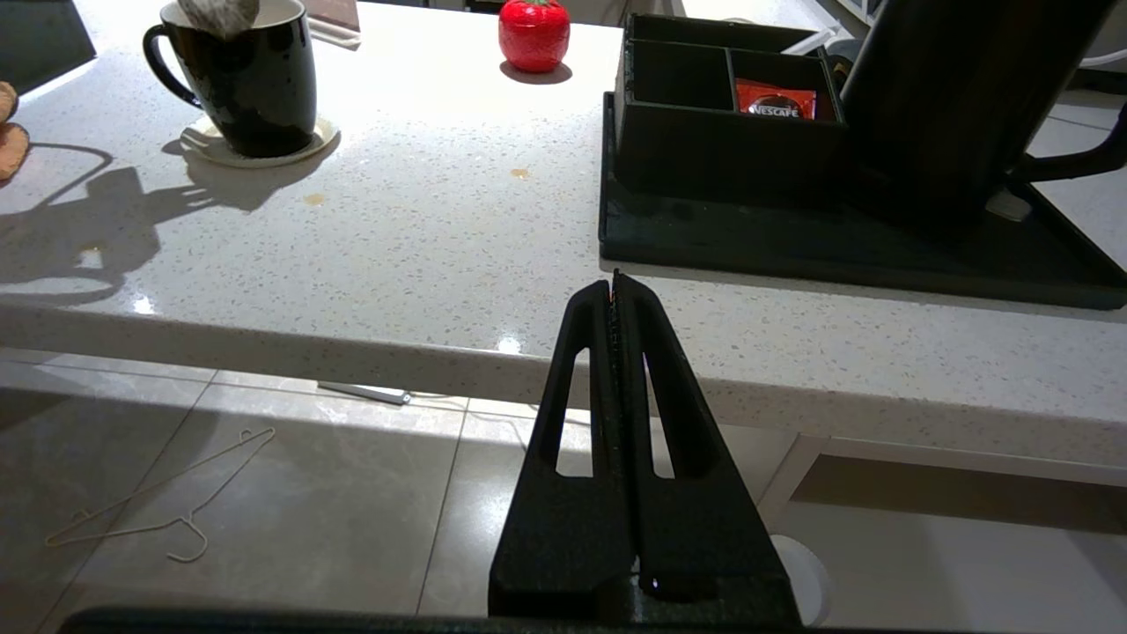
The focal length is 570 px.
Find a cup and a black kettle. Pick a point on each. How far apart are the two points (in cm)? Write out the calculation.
Cup: pixel (252, 77), depth ~ 38.4 cm
Black kettle: pixel (964, 67), depth ~ 35.9 cm
Gap in the image plane ~ 47.3 cm
Depth gap = 38.4 - 35.9 = 2.5 cm
Distance = sqrt(gap in the image plane**2 + depth gap**2) = sqrt(47.3**2 + 2.5**2) = 47.4 cm
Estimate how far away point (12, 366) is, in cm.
130.8
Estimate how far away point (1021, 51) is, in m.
0.341
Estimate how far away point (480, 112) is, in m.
0.513
